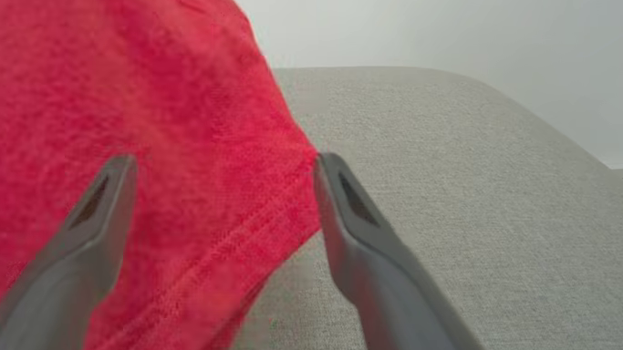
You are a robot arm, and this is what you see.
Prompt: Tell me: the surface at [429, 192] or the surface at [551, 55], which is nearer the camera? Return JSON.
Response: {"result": "surface at [429, 192]"}

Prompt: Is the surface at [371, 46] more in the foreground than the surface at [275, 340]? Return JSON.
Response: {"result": false}

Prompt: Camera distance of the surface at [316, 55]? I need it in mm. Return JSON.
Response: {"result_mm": 642}

